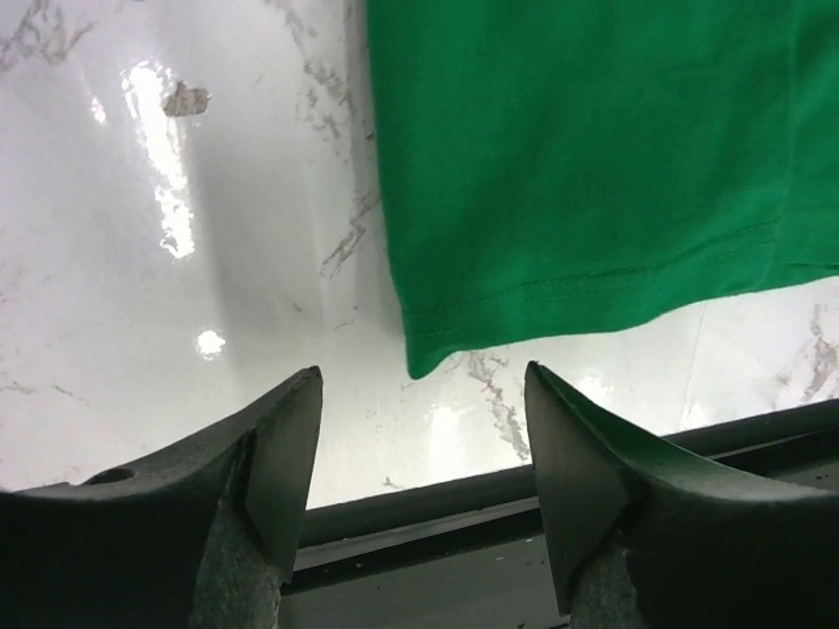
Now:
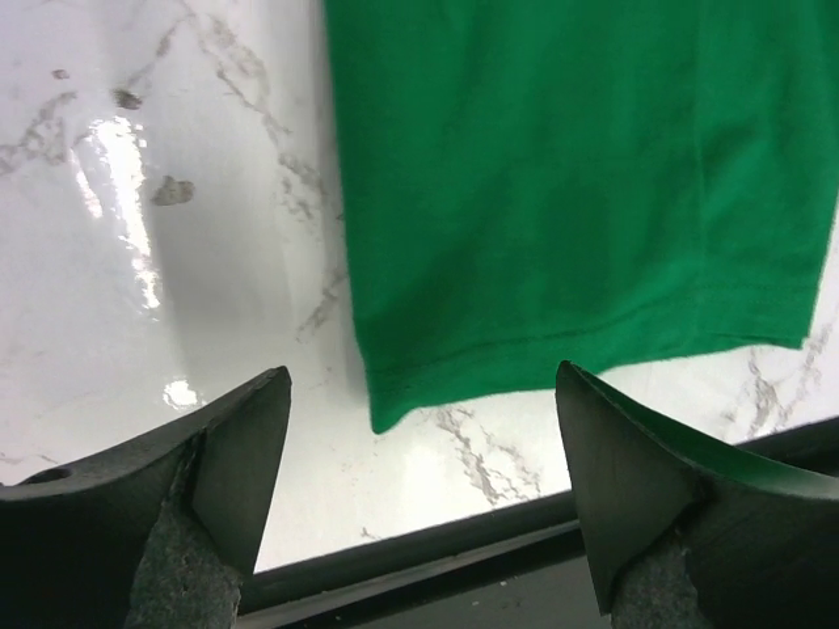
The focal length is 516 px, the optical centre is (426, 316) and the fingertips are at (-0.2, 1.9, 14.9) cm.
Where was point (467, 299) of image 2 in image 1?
[515, 231]
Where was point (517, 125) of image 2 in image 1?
[575, 26]
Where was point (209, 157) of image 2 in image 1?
[225, 63]
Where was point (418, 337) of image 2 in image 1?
[458, 273]
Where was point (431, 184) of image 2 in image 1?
[475, 98]
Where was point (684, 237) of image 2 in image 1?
[770, 160]
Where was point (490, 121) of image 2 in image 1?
[544, 22]
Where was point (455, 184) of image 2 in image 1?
[502, 98]
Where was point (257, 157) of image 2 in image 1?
[279, 64]
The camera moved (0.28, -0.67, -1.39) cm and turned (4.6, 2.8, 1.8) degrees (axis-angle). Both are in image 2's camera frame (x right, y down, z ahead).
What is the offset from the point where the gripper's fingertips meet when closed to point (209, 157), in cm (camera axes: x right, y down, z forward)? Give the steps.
In image 1: (225, 63)
Lens distortion: small
Without the rotation = (225, 63) rotated by (-4.6, -2.8, -1.8) degrees = (196, 115)
Parallax in y = 115 - 157 = -42 px
Pixels from centre = 115 - 316 = -201 px
Depth = (focal length * move down - pixels from centre * move ahead) / parallax = (516 * (-0.67) - (-201) * (-1.39)) / (-42) = (-345.72 - 279.39) / (-42) = -625.11 / (-42) = 14.9 cm
Right of the camera = (x - centre x) * depth / focal length = (209 - 426) * 14.9 / 516 = -6.3 cm
Down from the camera = (y - centre y) * depth / focal length = (157 - 316) * 14.9 / 516 = -4.6 cm
Offset = (right, down, depth) - fingertips = (-6.3, -4.6, 14.9) - (-0.2, 1.9, 14.9) = (-6.1, -6.5, 0.0) cm
Would closing now pinch that exact spot? no
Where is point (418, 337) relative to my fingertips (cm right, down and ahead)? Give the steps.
In image 1: (458, 273)
Lens distortion: small
Without the rotation = (458, 273) rotated by (-4.6, -2.8, -1.8) degrees = (432, 314)
Parallax in y = 314 - 337 = -23 px
Pixels from centre = 314 - 316 = -2 px
Depth = (focal length * move down - pixels from centre * move ahead) / parallax = (516 * (-0.67) - (-2) * (-1.39)) / (-23) = (-345.72 - 2.78) / (-23) = -348.5 / (-23) = 15.2 cm
Right of the camera = (x - centre x) * depth / focal length = (418 - 426) * 15.2 / 516 = -0.2 cm
Down from the camera = (y - centre y) * depth / focal length = (337 - 316) * 15.2 / 516 = 0.6 cm
Offset = (right, down, depth) - fingertips = (-0.2, 0.6, 15.2) - (-0.2, 1.9, 14.9) = (0.0, -1.3, 0.3) cm
Would closing now pinch that exact spot? maybe
